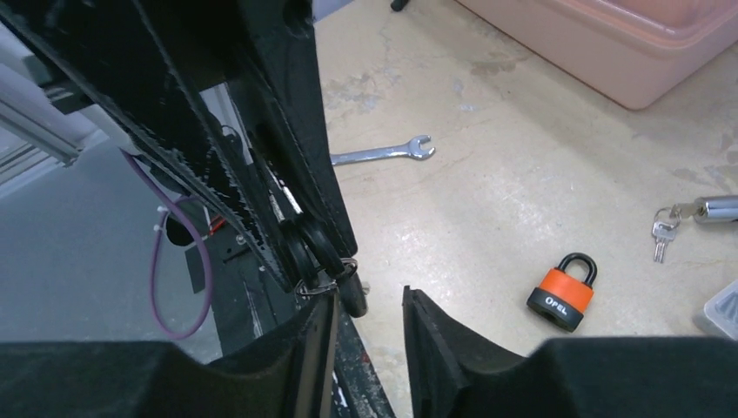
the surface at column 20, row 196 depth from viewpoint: 64.0 centimetres
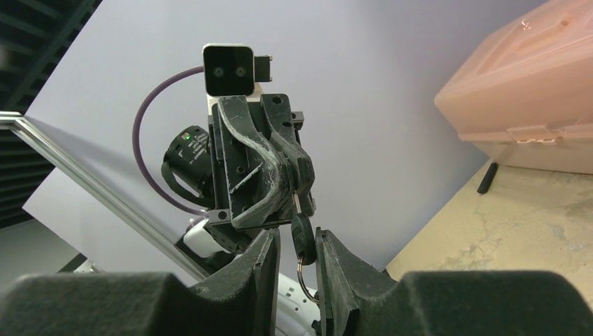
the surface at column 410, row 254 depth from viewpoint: 70.3 centimetres
